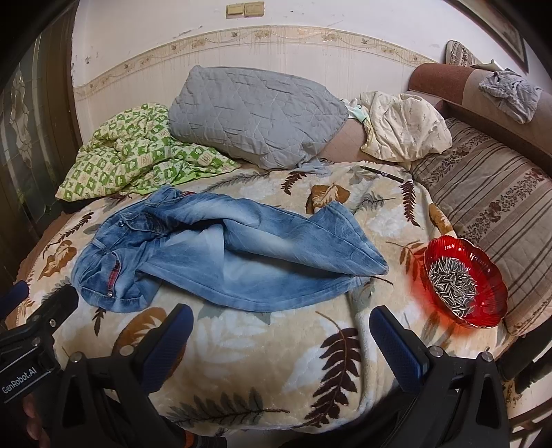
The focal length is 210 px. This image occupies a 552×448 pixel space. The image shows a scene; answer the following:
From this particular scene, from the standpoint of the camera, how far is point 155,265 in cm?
24.3

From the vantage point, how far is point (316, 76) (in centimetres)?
73.4

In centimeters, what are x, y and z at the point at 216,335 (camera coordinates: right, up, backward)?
(-8.0, -11.8, -24.2)

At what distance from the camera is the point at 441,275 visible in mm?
297

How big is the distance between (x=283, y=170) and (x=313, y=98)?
27.0cm

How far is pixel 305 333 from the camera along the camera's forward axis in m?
0.247

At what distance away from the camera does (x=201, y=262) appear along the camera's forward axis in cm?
27.1

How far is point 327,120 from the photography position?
59.4 cm

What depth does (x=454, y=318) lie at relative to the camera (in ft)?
0.762

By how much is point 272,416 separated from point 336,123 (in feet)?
2.522

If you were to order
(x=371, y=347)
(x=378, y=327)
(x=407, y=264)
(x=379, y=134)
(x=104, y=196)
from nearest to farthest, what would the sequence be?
1. (x=378, y=327)
2. (x=371, y=347)
3. (x=407, y=264)
4. (x=104, y=196)
5. (x=379, y=134)

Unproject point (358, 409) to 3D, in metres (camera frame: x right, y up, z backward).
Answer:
(0.094, -0.200, -0.181)

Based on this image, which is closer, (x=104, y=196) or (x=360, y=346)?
(x=360, y=346)

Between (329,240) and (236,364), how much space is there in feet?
0.681

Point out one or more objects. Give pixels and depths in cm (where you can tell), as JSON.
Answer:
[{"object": "leaf-patterned blanket", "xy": [248, 355], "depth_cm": 22.6}, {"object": "cream cloth", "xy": [403, 127], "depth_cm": 58.5}, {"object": "striped cushion", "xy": [489, 203]}]

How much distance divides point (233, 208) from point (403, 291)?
1.039 feet

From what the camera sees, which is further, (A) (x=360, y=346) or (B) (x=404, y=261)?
(B) (x=404, y=261)

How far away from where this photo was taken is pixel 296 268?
1.058 feet
